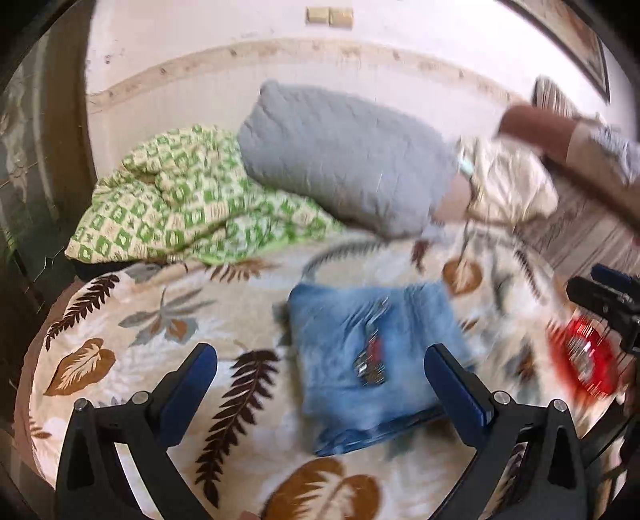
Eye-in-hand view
Question: Judging by depth only, is the blanket at [131, 340] nearer to the viewer than point [316, 412]?
1. No 2. Yes
Answer: 1

Question: What's the distance to point [285, 119] from the camera position?
1. 15 cm 2. 55 cm 3. 36 cm 4. 23 cm
Answer: 2

Question: Is point [489, 202] nearer to the camera than point [278, 238], or the other way round?
1. point [278, 238] 2. point [489, 202]
Answer: 1

Question: From the camera, how far is point [124, 275]?
1. 6 cm 2. 38 cm 3. 11 cm 4. 21 cm
Answer: 2

Question: Could you estimate how far point [266, 441] is from the camera?
1. 15 cm 2. 22 cm
Answer: 2

